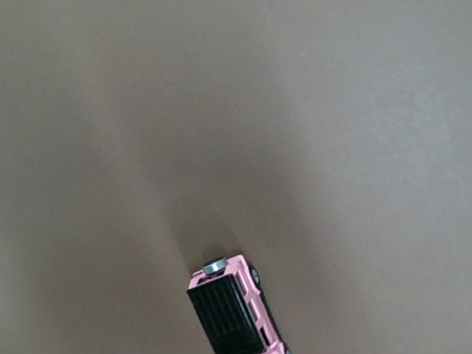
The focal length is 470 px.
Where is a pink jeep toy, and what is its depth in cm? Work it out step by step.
Pixel: (229, 302)
Endpoints: (211, 341), (271, 316)
Size in the image = √((271 - 211)² + (341 - 316)²) = 65 px
Actual size ≈ 5.6 cm
Distance from the camera = focal length × actual size / size in the image = 470 × 5.6 / 65 = 40.5 cm
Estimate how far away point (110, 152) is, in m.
0.417
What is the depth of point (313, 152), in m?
0.382
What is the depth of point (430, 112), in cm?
35.8
